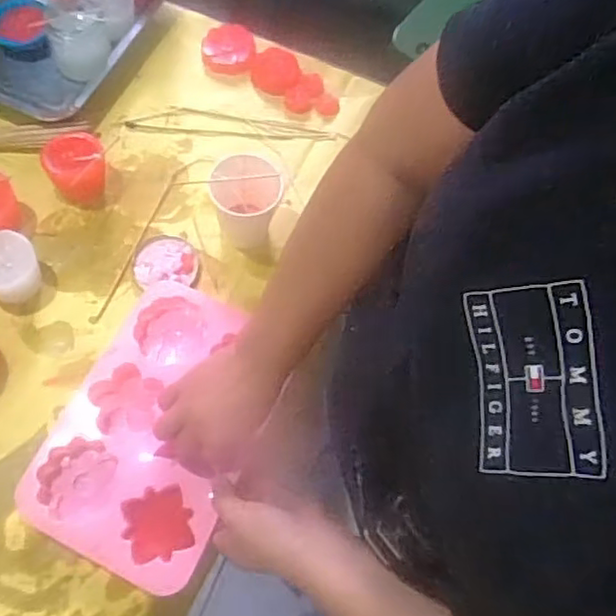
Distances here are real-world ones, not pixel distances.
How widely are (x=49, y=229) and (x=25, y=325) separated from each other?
113 millimetres

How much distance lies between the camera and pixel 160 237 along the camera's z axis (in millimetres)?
689

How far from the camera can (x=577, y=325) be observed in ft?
0.88

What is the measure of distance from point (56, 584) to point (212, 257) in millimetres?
341

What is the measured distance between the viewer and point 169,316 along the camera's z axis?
2.137 feet

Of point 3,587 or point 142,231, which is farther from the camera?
point 142,231

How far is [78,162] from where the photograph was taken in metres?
0.66

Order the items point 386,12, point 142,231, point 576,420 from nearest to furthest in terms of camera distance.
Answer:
point 576,420 → point 142,231 → point 386,12

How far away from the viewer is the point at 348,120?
76.8cm

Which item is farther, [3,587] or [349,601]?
[3,587]

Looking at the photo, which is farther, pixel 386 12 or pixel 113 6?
pixel 386 12

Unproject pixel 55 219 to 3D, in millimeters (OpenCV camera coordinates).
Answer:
(-277, -97, 685)

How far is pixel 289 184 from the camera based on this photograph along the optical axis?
0.74 meters

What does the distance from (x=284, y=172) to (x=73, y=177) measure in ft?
0.78

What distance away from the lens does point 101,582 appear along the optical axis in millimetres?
564

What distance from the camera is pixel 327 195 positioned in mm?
459

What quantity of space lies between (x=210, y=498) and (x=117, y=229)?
30.3 cm

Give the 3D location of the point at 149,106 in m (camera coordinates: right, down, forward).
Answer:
(-0.190, -0.241, 0.750)

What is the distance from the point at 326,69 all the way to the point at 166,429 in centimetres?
48.1

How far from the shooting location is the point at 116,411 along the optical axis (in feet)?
2.02

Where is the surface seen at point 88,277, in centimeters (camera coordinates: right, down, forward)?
(-23.2, -3.2, 66.8)

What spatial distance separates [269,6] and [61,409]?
0.99m

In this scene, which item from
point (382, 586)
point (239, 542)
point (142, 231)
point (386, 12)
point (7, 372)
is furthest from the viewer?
point (386, 12)
